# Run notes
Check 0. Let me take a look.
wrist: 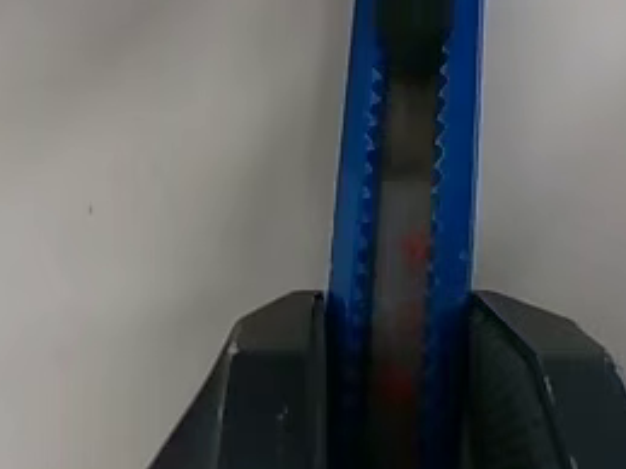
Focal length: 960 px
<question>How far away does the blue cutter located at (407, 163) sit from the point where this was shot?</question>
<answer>10.2 cm.</answer>
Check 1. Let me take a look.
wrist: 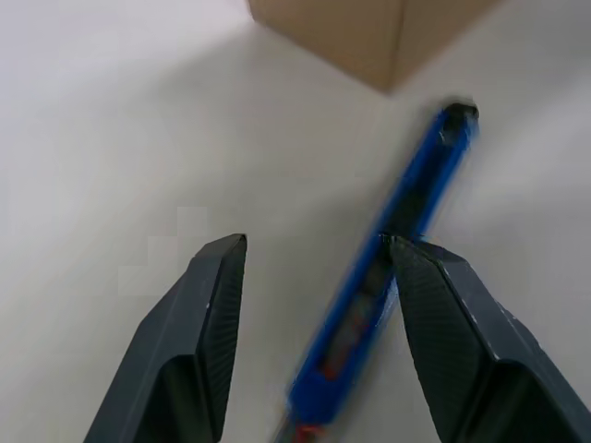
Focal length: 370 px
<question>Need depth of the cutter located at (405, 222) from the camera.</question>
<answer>12.8 cm.</answer>
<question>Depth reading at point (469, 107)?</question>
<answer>14.8 cm.</answer>
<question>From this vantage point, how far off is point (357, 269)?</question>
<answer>12.2 cm.</answer>
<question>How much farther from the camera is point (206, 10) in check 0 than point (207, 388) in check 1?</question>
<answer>6.5 cm.</answer>
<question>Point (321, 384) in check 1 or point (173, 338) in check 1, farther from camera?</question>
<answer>Point (321, 384) in check 1.</answer>
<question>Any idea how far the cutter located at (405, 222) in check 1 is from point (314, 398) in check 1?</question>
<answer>6.5 cm.</answer>
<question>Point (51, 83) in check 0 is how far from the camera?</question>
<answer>12.9 cm.</answer>
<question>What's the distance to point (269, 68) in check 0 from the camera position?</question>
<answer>12.3 cm.</answer>
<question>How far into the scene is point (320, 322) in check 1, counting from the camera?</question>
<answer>11.5 cm.</answer>
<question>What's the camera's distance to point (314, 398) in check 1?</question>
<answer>10.2 cm.</answer>
